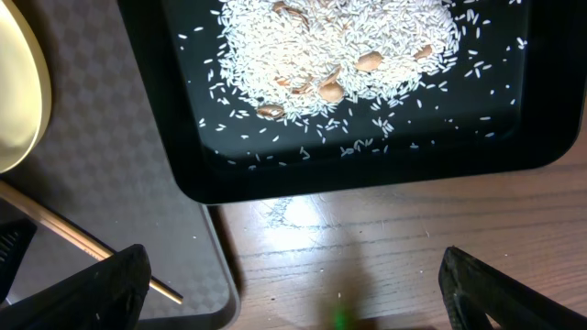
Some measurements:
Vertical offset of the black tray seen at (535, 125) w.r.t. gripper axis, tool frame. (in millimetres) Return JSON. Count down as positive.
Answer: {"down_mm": -9}
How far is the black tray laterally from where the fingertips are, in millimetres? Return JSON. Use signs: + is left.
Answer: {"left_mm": -173}
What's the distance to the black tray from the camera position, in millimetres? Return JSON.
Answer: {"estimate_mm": 209}
